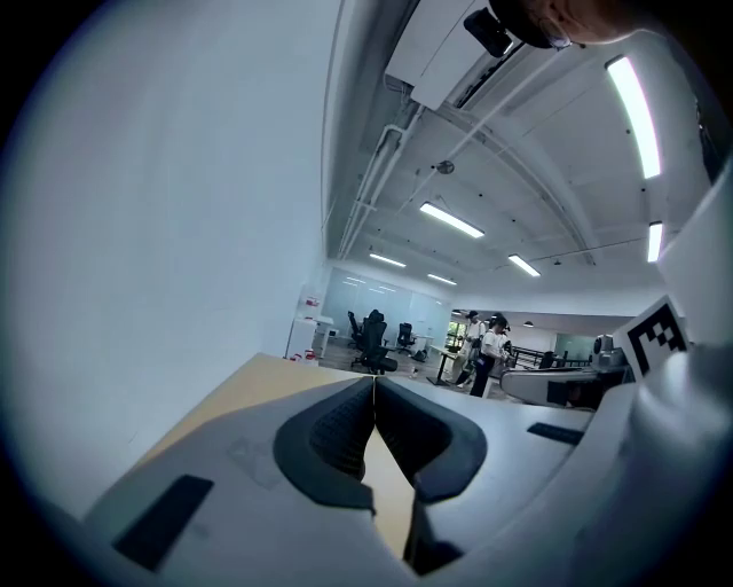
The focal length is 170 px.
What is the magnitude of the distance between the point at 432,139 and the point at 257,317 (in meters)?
2.652

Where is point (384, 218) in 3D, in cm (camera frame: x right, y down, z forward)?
(41.9, -190.0, 414.6)

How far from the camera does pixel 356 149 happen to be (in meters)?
2.010

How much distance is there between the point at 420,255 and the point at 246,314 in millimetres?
4996

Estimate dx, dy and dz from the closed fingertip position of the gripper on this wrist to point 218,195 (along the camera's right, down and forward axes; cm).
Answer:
(-35.2, -28.0, 18.2)

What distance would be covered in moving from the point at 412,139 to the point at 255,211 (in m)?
2.371

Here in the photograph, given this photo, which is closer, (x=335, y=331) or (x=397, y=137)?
(x=397, y=137)

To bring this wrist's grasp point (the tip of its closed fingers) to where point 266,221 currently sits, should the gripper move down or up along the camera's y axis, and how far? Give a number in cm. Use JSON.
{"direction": "up", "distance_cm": 34.3}

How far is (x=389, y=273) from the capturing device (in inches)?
195.89

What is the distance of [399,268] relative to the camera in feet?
16.363

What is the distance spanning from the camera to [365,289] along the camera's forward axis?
194.53 inches

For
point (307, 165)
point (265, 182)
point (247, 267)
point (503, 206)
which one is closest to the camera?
point (265, 182)

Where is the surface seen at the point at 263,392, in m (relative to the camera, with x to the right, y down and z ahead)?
(-0.402, 0.385, 0.560)

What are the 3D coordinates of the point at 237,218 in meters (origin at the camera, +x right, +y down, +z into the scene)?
(-0.377, -0.219, 0.410)

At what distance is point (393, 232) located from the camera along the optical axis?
475.3 cm

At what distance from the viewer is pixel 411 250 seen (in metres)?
4.979

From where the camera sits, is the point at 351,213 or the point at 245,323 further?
the point at 351,213

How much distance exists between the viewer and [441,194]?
8.886 feet

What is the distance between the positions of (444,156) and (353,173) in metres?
1.462

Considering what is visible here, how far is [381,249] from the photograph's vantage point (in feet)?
16.086

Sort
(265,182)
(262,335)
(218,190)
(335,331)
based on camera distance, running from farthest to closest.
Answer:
(335,331)
(262,335)
(265,182)
(218,190)

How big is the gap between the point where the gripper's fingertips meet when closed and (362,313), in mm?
4885

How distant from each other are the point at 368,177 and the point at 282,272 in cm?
151.4

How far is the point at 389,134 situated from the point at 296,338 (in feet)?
7.920

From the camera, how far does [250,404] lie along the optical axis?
46.1 cm

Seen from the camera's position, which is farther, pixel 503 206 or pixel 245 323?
pixel 503 206

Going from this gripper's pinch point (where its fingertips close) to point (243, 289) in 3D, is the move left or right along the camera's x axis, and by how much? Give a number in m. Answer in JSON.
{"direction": "left", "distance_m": 0.489}
